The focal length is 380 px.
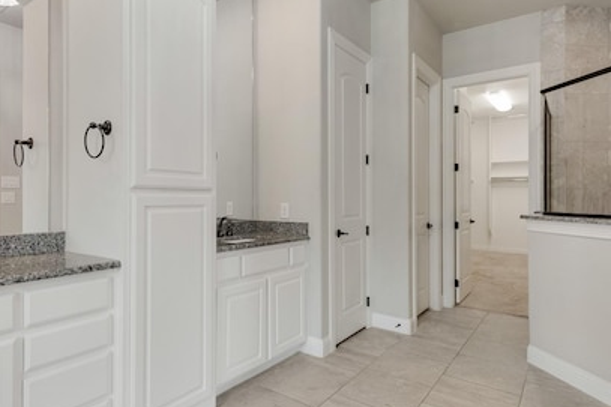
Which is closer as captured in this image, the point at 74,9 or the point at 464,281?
the point at 74,9

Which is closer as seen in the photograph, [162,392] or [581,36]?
[162,392]

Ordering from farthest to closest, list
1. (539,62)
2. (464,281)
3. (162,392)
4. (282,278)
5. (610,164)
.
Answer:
1. (464,281)
2. (539,62)
3. (610,164)
4. (282,278)
5. (162,392)

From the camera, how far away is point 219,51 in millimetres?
3178

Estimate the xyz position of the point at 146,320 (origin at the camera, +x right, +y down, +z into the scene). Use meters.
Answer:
(-0.73, 0.53, 1.67)

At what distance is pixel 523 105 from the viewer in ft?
22.9

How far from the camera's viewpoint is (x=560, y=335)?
8.94 ft

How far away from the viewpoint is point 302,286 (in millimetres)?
2815

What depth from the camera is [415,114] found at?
3543mm

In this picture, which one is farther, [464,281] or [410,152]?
[464,281]

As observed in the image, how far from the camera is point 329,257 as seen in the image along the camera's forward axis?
2947 mm

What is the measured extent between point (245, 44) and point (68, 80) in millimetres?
1661

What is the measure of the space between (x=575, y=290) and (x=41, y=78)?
11.2 feet

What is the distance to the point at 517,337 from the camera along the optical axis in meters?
3.43

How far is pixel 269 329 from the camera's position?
8.27 feet

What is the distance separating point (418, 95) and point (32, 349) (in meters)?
3.58

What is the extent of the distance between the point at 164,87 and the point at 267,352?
176 cm

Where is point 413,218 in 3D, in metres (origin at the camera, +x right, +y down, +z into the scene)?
(0.95, 0.13, 3.49)

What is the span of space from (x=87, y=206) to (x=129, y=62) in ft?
2.34

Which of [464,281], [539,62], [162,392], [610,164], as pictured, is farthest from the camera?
[464,281]

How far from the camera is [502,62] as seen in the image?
13.3ft

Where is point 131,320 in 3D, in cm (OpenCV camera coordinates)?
(-78, 52, 163)

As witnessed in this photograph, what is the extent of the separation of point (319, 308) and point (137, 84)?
1983 mm
